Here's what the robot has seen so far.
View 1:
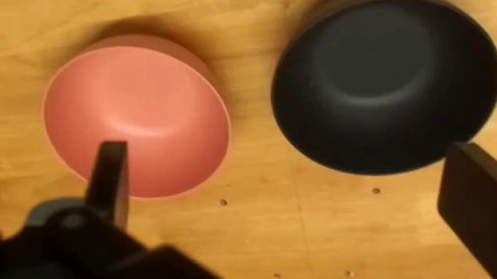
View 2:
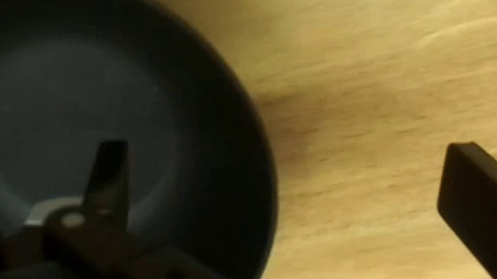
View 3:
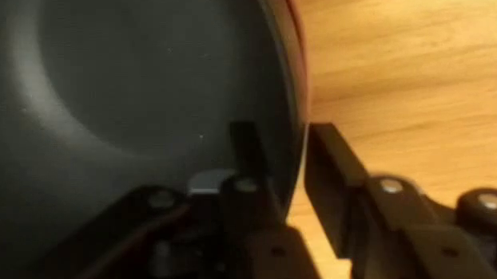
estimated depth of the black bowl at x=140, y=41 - 21.6 centimeters
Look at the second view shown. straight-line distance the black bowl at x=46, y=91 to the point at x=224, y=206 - 9.3 centimeters
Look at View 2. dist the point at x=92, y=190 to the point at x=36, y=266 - 2.3 centimeters
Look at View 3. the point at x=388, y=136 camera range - 25.4 centimeters
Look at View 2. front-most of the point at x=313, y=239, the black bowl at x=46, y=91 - The black bowl at x=46, y=91
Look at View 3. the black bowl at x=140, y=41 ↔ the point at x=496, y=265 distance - 14.1 centimeters
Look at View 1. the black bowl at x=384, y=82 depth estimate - 54.0 centimeters
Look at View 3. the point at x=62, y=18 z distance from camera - 21.6 centimeters
